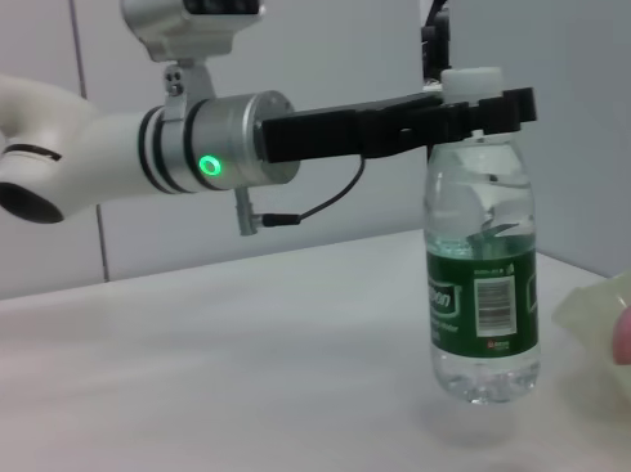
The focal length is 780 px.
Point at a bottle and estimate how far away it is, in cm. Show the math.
Position in the image: (478, 188)
Edges: (475, 133), (487, 402)
Apparent span = √((487 − 475)² + (402 − 133)²) = 269 px
Real span ≈ 14.7 cm
Distance from the camera = focal length × real span ÷ apparent span = 780 × 14.7 ÷ 269 = 42.6 cm
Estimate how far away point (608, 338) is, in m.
0.523
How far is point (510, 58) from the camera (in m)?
0.835
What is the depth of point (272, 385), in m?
0.550
